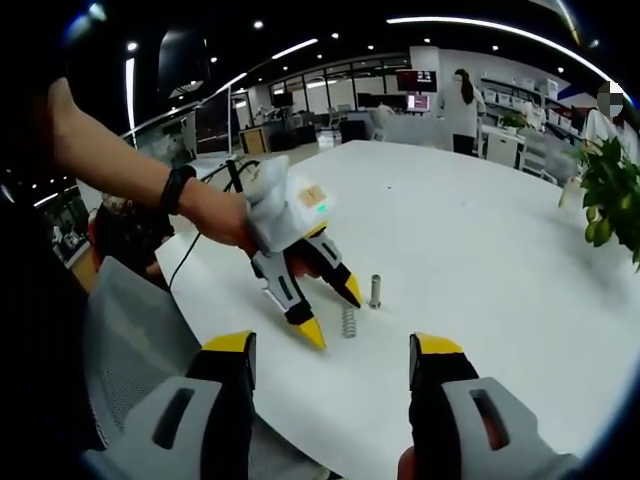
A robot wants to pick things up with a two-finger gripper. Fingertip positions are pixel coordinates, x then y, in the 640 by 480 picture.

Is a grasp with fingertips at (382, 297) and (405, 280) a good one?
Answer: No

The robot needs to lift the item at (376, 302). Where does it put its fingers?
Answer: [[361, 305], [388, 282]]

